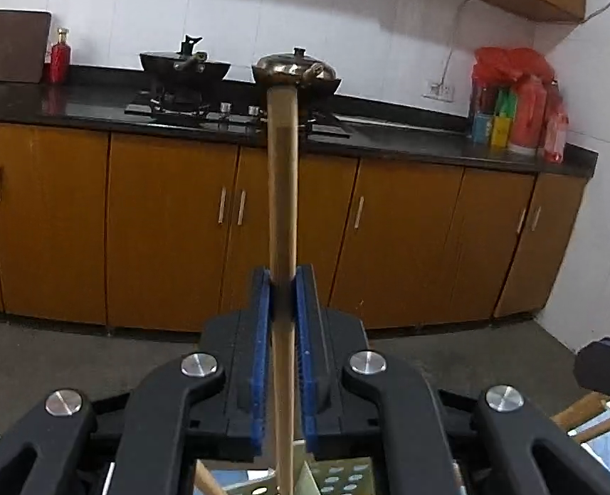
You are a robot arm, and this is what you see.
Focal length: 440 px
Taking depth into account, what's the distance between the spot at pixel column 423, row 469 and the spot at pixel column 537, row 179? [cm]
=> 182.1
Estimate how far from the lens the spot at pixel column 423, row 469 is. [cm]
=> 5.9
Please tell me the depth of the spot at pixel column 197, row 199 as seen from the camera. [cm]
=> 127.7
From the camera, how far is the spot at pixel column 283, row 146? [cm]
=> 10.2
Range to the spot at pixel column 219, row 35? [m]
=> 1.589
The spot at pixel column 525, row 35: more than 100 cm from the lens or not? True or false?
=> True
